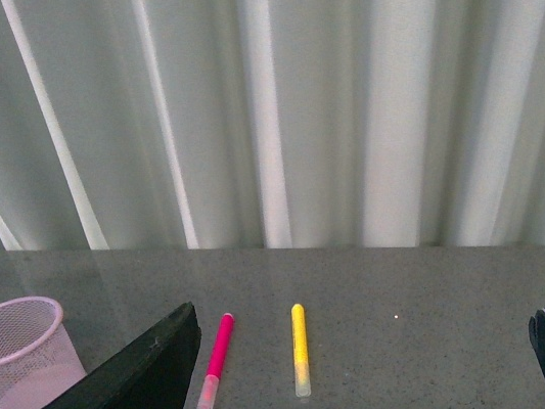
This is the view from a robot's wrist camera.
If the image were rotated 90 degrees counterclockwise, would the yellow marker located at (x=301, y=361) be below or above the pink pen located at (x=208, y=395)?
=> above
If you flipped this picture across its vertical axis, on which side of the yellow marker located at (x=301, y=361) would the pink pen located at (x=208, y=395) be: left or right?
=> right
